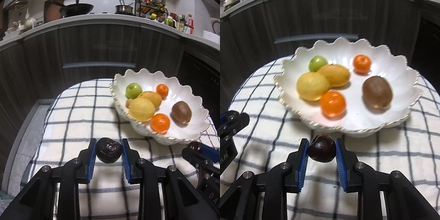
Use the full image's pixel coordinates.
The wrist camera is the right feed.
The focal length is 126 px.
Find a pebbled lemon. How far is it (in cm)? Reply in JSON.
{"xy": [313, 86], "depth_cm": 21.8}
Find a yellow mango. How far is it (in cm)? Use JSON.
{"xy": [335, 75], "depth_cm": 24.5}
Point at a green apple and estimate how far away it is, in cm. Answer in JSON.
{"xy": [317, 62], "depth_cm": 27.3}
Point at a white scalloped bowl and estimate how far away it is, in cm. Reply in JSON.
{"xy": [406, 74], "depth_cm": 21.5}
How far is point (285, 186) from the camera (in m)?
0.06
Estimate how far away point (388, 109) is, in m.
0.21
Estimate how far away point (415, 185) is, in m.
0.13
